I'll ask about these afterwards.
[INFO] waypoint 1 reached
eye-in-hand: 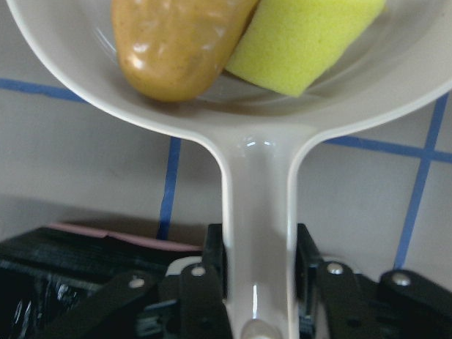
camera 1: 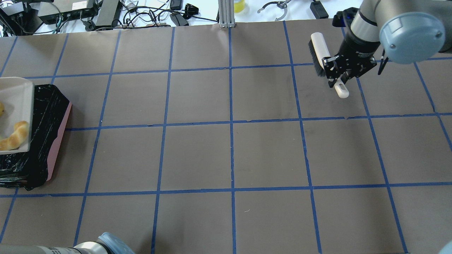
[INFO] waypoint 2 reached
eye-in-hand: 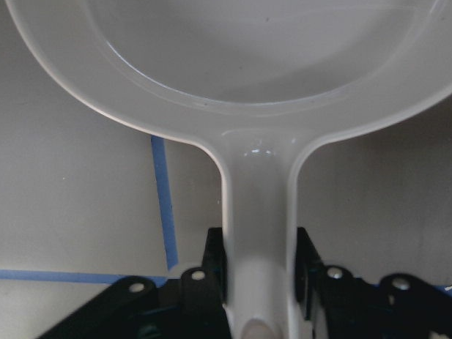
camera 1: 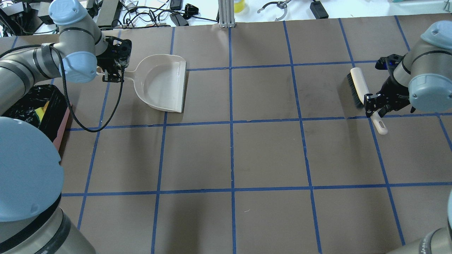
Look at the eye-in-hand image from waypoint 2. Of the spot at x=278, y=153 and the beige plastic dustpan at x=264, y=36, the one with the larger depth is the beige plastic dustpan at x=264, y=36.
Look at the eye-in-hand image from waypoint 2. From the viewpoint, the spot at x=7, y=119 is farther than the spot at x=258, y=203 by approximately 5 inches.
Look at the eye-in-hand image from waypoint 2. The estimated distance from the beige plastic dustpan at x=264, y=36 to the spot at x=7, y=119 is 8 inches.
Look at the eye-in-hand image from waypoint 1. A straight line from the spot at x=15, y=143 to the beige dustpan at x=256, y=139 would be 12 inches long.
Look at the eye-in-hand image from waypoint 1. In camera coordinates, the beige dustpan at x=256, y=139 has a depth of 5 inches.
